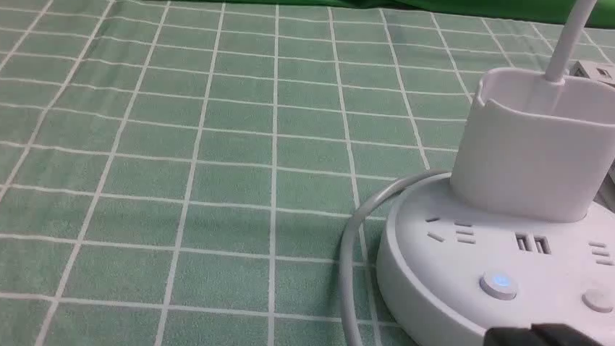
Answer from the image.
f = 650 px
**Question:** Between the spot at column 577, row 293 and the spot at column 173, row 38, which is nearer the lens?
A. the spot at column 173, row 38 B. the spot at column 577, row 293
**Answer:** B

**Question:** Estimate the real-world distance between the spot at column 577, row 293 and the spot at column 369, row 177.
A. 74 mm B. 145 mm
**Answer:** B

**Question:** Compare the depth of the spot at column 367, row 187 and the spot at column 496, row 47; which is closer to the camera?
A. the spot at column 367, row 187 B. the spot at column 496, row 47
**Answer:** A

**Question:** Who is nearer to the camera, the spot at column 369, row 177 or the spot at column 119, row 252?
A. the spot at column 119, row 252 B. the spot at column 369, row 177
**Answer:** A

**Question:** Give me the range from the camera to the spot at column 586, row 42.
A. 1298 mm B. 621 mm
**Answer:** B

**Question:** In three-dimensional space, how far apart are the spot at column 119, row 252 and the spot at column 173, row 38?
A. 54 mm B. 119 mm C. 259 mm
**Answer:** C

